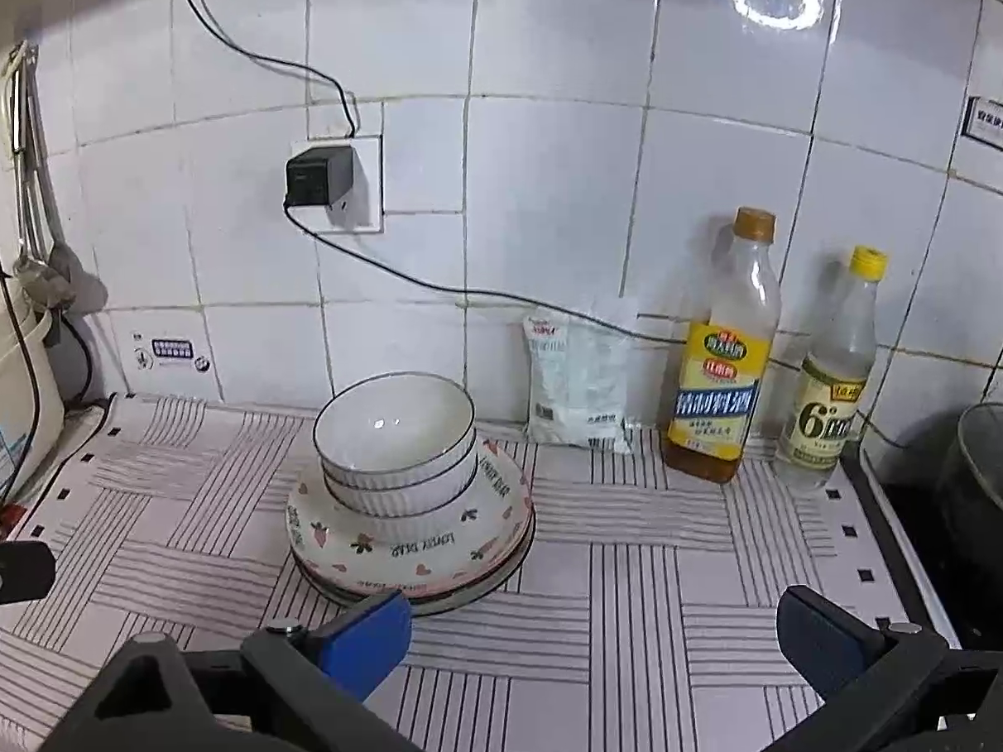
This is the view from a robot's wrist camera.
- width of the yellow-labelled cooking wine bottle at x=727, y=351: 74mm
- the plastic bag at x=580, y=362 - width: 91mm
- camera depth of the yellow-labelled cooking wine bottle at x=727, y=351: 521mm
